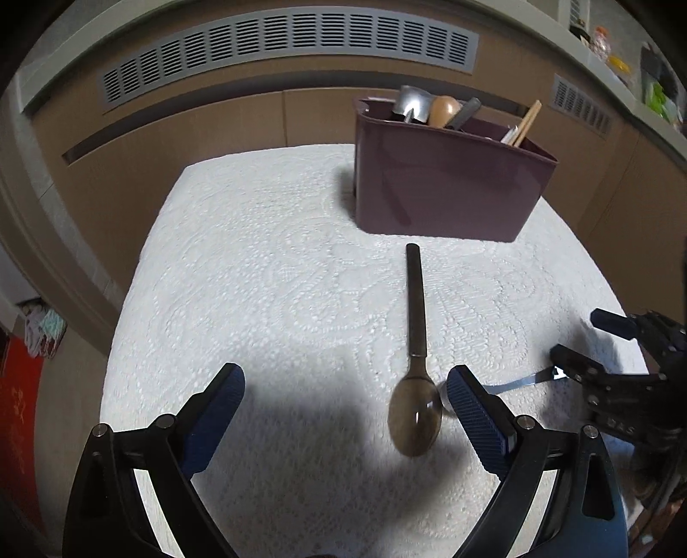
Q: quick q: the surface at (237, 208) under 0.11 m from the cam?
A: No.
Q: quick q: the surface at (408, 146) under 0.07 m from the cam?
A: No.
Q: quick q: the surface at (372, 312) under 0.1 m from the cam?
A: No.
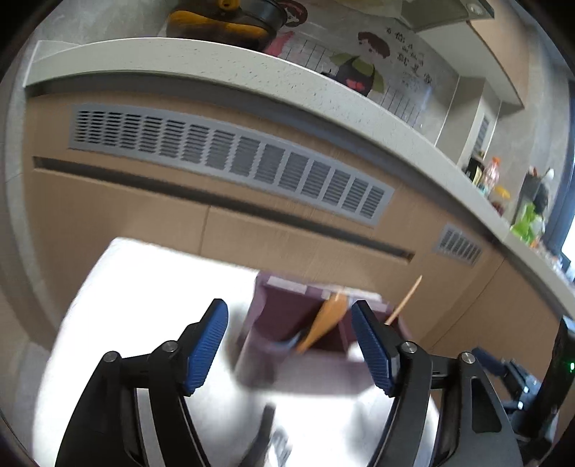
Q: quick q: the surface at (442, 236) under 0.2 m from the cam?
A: No.
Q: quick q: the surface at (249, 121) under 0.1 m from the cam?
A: No.
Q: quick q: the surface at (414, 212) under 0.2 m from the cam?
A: No.
